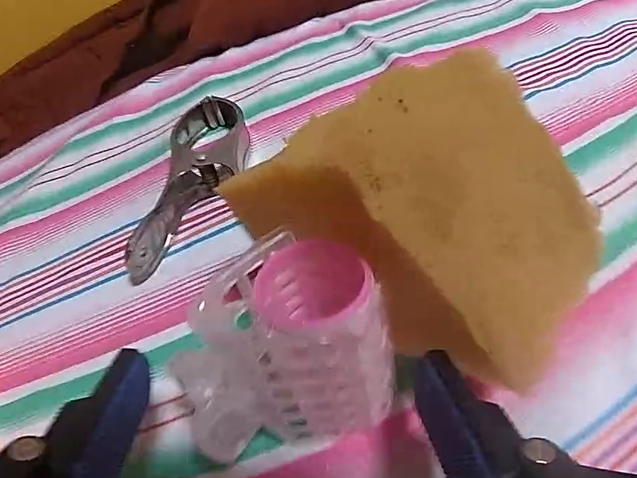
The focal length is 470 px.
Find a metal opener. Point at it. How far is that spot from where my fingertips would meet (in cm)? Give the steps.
Where the fingertips would meet: pixel (283, 359), depth ≈ 12.9 cm
Metal opener: pixel (196, 173), depth ≈ 21.7 cm
Ahead = object depth − fingertip depth = 21.7 − 12.9 = 8.8 cm
Right of the fingertips ≈ -4.0 cm
Down from the fingertips ≈ -6.3 cm
Distance = √(ahead² + right² + down²) = √(8.8² + (-4.0)² + (-6.3)²) = 11.5 cm
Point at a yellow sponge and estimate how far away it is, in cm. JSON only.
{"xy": [436, 173], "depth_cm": 10.8}
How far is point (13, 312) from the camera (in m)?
0.206
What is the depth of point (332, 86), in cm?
26.6
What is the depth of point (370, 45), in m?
0.287
